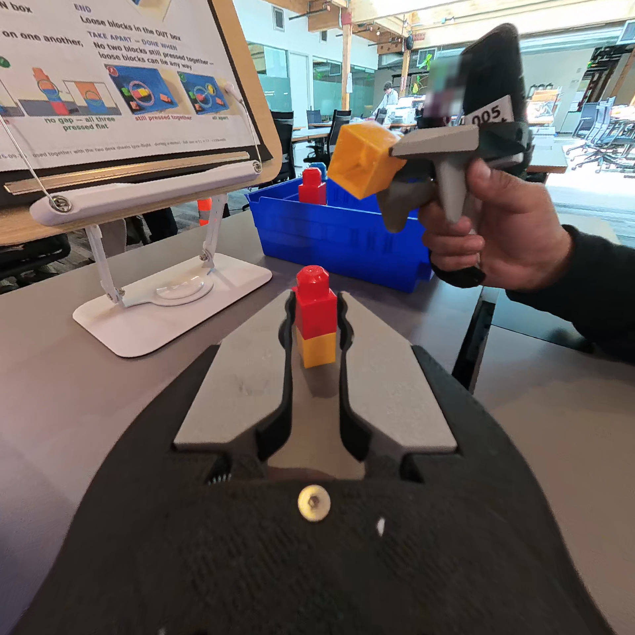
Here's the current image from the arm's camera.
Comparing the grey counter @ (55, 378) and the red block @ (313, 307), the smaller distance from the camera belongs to the red block.
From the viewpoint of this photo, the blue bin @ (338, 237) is 14.4 in away.
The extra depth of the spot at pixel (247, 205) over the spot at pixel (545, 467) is 125.0 in.
